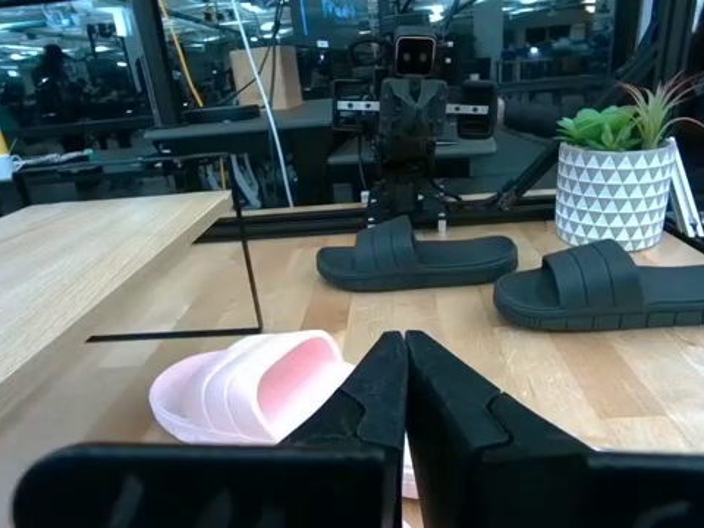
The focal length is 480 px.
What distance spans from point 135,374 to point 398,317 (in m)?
0.261

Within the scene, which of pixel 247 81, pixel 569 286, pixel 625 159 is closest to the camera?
pixel 569 286

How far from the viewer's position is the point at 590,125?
611mm

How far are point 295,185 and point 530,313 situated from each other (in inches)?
32.31

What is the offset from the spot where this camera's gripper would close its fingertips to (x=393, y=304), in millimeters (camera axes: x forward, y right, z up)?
(417, 35, -25)

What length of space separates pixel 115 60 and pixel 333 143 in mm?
2708

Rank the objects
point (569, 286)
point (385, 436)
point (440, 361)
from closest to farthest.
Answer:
point (385, 436), point (440, 361), point (569, 286)

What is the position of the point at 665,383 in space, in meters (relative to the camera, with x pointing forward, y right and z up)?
(0.356, 0.240, -0.092)

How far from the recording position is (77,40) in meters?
3.079

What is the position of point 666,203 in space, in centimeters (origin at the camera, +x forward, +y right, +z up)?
(62.0, 41.8, 8.1)

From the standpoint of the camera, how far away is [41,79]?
10.185ft

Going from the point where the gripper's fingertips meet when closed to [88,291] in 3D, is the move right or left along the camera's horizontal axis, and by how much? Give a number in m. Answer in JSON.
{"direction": "left", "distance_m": 0.150}

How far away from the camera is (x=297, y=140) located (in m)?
1.108

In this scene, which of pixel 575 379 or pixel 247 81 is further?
pixel 247 81

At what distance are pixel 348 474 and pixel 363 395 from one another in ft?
0.121

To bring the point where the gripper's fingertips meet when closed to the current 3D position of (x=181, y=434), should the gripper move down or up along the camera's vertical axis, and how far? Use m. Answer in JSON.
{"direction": "down", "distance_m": 0.102}

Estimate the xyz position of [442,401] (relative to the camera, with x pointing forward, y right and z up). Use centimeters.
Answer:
(7.3, 1.4, -2.1)

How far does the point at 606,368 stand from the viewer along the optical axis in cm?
38.1

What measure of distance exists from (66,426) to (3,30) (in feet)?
12.021

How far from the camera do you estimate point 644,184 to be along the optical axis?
0.576 m

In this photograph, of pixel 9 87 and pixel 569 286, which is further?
pixel 9 87

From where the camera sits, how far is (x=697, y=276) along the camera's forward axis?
447 mm

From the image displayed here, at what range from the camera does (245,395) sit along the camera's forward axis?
0.997 ft

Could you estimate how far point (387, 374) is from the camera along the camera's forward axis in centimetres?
8.0

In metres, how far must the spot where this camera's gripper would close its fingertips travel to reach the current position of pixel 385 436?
0.050

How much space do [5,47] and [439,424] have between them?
156.29 inches

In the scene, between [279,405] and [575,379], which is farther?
[575,379]
